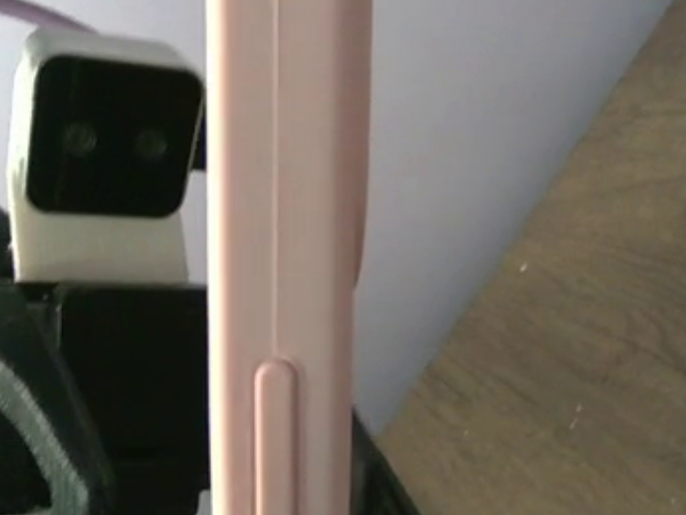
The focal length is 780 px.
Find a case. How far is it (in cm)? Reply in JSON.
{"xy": [285, 229], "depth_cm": 6.0}
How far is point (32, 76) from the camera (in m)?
0.18
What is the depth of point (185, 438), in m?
0.22
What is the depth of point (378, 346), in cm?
78.1
